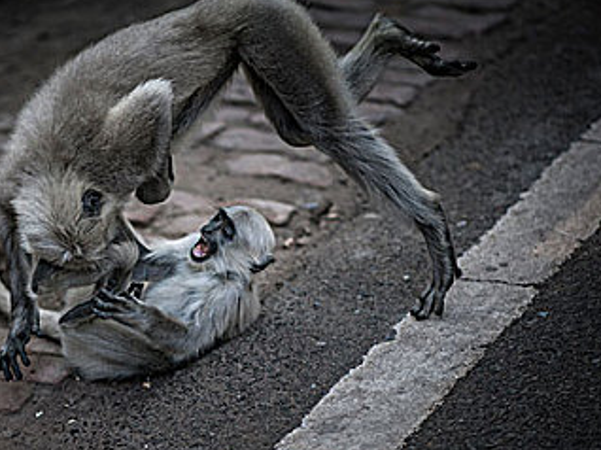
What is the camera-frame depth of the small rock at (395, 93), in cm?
611.3
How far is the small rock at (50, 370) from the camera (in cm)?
443.0
